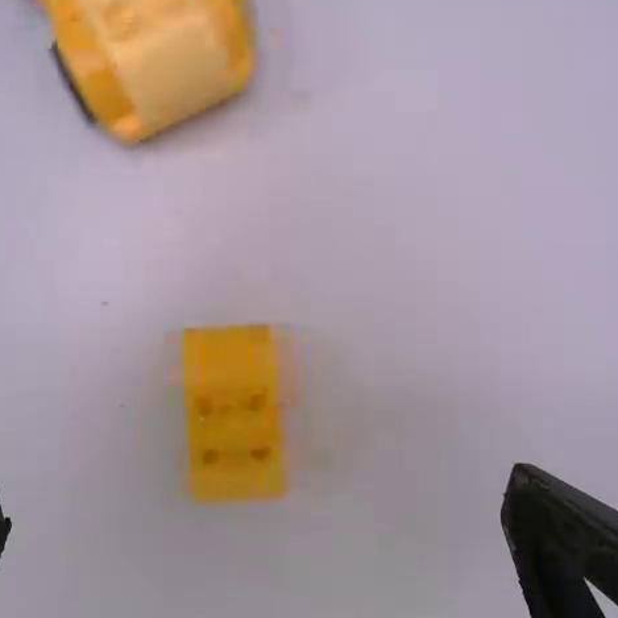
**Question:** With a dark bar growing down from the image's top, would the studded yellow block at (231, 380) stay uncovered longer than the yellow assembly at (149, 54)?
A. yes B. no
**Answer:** A

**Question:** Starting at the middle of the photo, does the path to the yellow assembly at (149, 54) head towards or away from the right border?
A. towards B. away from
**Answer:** B

